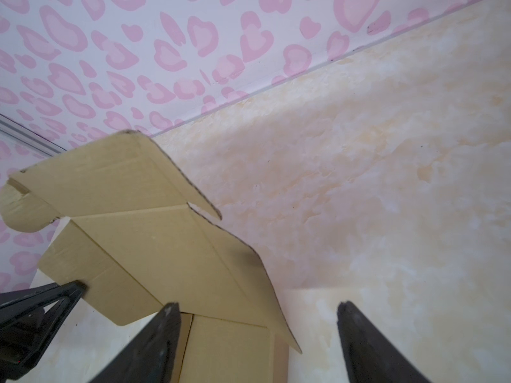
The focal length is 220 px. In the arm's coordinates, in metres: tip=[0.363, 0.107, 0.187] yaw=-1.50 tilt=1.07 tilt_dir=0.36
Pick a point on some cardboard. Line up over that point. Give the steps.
Cardboard: at (138, 244)
Going straight down, the gripper lands at: (330, 321)
Offset right in the image ≈ -0.111 m
Offset up in the image ≈ 0.050 m
Image right, in the arm's axes = (cos(yaw), sin(yaw)) = (cos(-1.50), sin(-1.50)) = (0.071, -0.997)
Image up, in the arm's axes = (-sin(yaw), cos(yaw)) = (0.997, 0.071)
Move = offset right × image right + offset up × image up = -0.111 × (0.071, -0.997) + 0.050 × (0.997, 0.071) = (0.042, 0.114) m
Goal = tip + move = (0.363, 0.107) + (0.042, 0.114) = (0.405, 0.221) m
Length of the move = √(0.042² + 0.114²) = 0.121 m
Lined up to begin with (within 0.02 m)? 0.121 ≥ 0.02, so no
